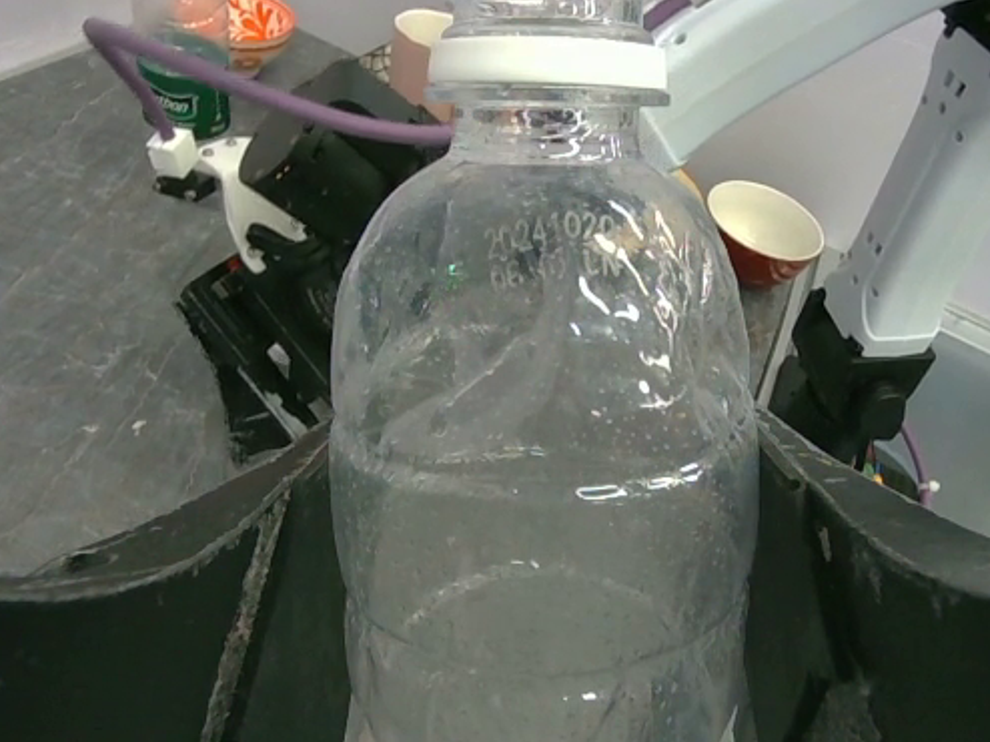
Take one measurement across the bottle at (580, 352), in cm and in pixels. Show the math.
True span ≈ 5.5 cm
Edge pixels: (333, 352), (746, 352)
Apparent span = 746 - 333 = 413 px
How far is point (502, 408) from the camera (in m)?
0.086
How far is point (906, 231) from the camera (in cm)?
43.3
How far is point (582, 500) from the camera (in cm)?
8.5
